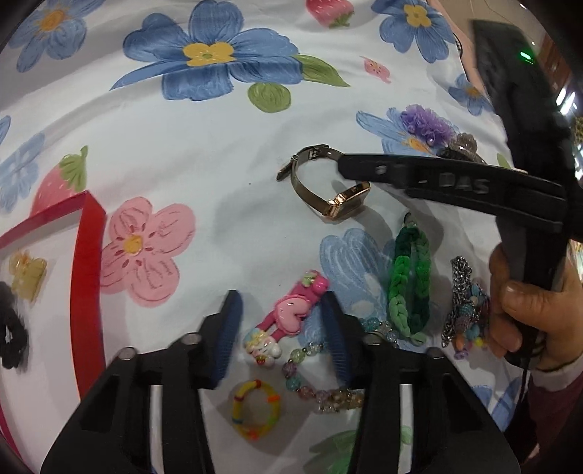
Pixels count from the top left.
The depth of pixel (199, 263) is 5.0 in.
Measured from the camera, the farther of pixel (263, 294) and pixel (288, 187) is pixel (288, 187).
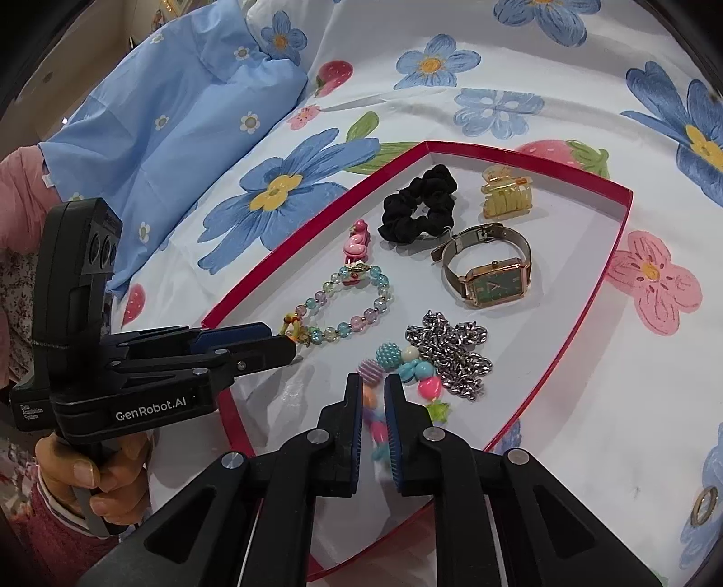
The depth of pixel (170, 392) is 3.3 in.
Measured from the camera, the farther of pixel (549, 411) and pixel (413, 282) is pixel (413, 282).
